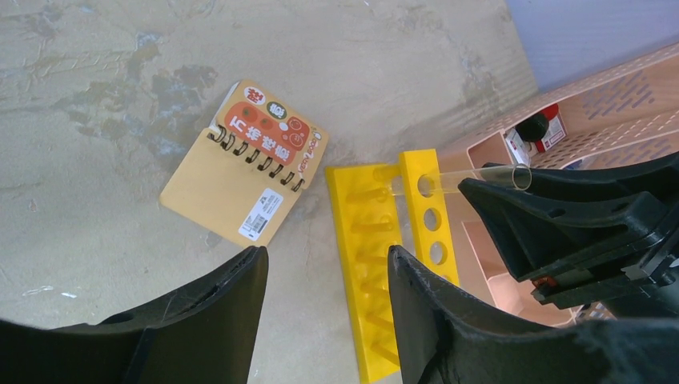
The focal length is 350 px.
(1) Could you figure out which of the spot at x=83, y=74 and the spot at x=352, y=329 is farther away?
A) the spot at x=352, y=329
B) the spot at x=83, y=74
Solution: A) the spot at x=352, y=329
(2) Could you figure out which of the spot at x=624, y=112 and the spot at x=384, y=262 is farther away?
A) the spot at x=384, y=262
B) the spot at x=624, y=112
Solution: B) the spot at x=624, y=112
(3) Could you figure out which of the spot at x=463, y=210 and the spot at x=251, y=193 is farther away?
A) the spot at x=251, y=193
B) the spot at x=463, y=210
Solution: B) the spot at x=463, y=210
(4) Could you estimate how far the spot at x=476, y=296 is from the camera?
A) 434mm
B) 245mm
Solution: A) 434mm
